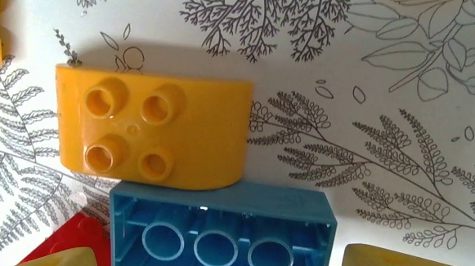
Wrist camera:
<question>camera fixed. does the studded yellow brick at (152,135) move left or right to get centred horizontally?</question>
<answer>Right</answer>
<question>From what you can see, is the studded yellow brick at (152,135) narrow enough to fit between fingers opened to 0.07 m? Answer yes or no.</question>
<answer>Yes</answer>
<question>To reach the studded yellow brick at (152,135) in this image, which way should the upside-down light blue brick at (221,250) go vertically?</question>
<answer>Up</answer>
